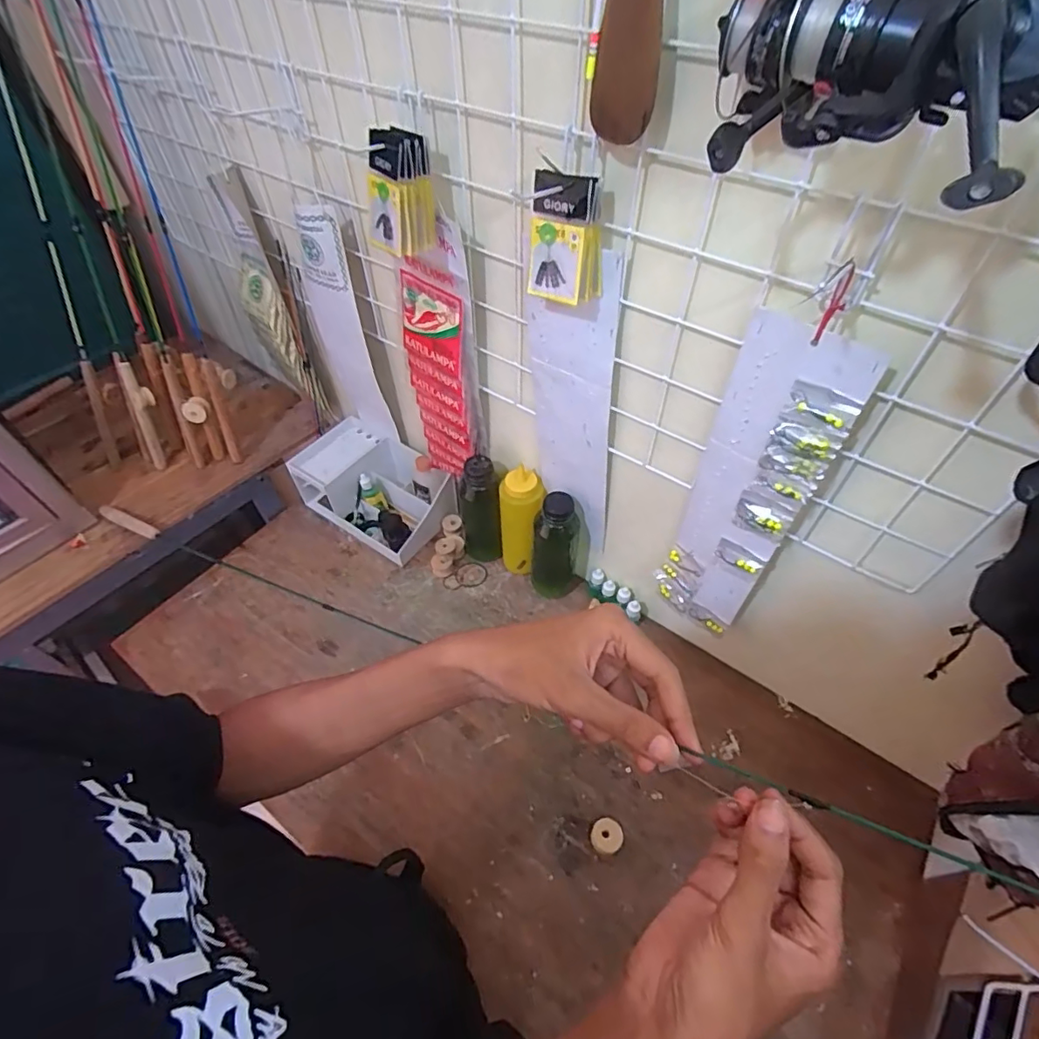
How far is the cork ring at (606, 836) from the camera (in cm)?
63.1
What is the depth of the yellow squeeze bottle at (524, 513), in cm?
80.0
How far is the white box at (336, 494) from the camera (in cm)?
92.0
